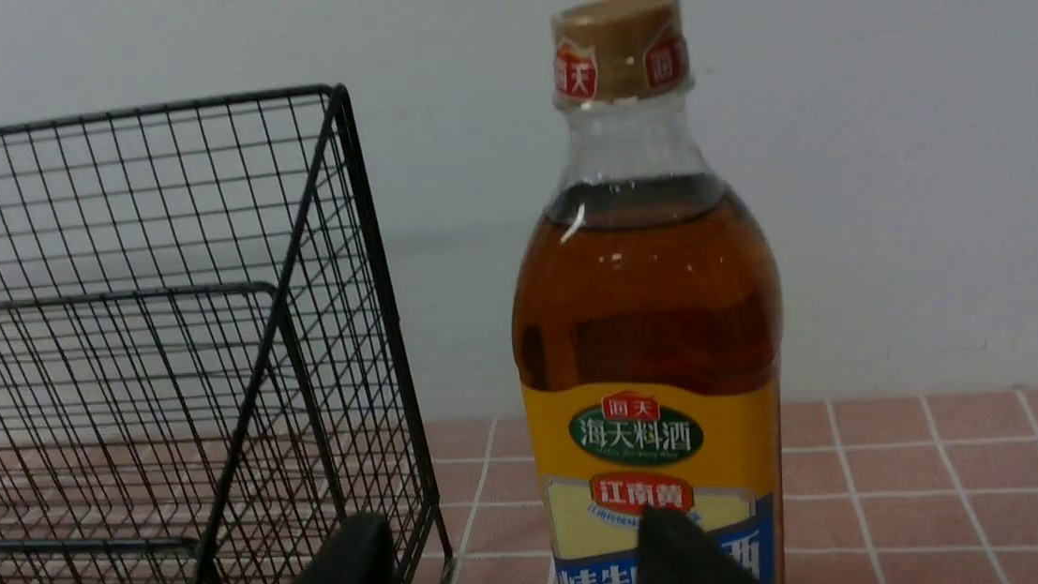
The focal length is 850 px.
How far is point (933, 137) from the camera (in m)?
0.441
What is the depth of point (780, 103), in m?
0.441
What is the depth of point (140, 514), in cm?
53.4
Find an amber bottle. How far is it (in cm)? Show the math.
Location: (650, 374)
Edges: (512, 338), (781, 336)
Size in the image = √((781 - 512)² + (338 - 336)²) = 269 px
Actual size ≈ 8.0 cm
Distance from the camera = focal length × actual size / size in the image = 850 × 8.0 / 269 = 25.3 cm
